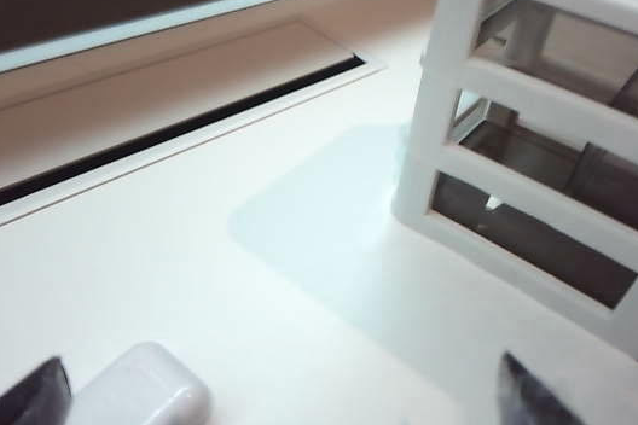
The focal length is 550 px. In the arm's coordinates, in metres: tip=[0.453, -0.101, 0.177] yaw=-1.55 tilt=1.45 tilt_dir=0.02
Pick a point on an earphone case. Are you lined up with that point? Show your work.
Earphone case: pixel (144, 402)
Spot straight below the gripper: below the picture
Gap right in the picture ≈ -0.060 m
Gap up in the picture ≈ 0.059 m
Picture right, in the arm's axes = (cos(yaw), sin(yaw)) = (cos(-1.55), sin(-1.55)) = (0.021, -1.000)
Picture up, in the arm's axes = (-sin(yaw), cos(yaw)) = (1.000, 0.021)
Move = gap right · picture right + gap up · picture up = -0.060 · (0.021, -1.000) + 0.059 · (1.000, 0.021) = (0.058, 0.061) m
Goal = tip + move = (0.453, -0.101) + (0.058, 0.061) = (0.511, -0.040) m
Length of the move = √(0.058² + 0.061²) = 0.084 m
Lined up (within 0.02 m)? 0.084 ≥ 0.02, so no
